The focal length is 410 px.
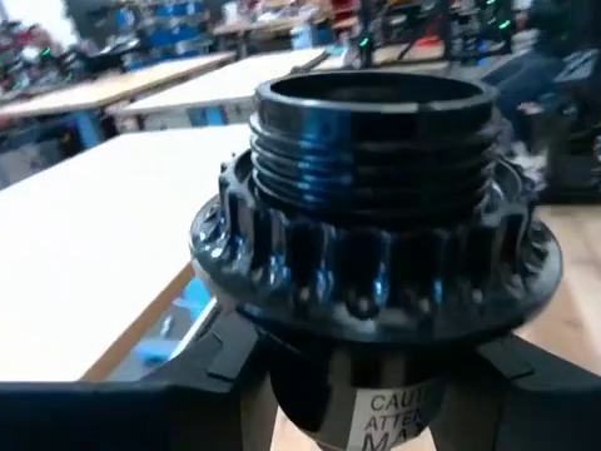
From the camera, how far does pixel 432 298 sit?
0.060 meters

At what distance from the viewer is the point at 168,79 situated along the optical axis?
8.847 ft

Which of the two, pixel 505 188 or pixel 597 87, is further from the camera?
pixel 597 87

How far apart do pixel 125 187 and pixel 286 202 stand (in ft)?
3.106

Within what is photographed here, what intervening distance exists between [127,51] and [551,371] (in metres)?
4.249

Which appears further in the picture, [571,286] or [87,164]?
[87,164]

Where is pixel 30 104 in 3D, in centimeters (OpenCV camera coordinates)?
(-178.3, -79.9, 271.6)

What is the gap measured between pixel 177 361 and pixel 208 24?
14.112 ft

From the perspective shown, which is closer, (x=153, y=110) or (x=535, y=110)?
(x=535, y=110)

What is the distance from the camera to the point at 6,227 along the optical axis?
826 millimetres

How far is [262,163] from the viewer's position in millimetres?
68

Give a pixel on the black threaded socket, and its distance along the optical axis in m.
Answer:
[373,188], 0.060 m

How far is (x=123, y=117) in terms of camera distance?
7.577ft

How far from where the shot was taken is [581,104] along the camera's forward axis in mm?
445

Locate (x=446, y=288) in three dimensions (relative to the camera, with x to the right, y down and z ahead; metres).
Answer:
(0.022, 0.010, 0.060)

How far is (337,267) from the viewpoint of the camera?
0.204ft

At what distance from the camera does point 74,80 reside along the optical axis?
345.7 centimetres
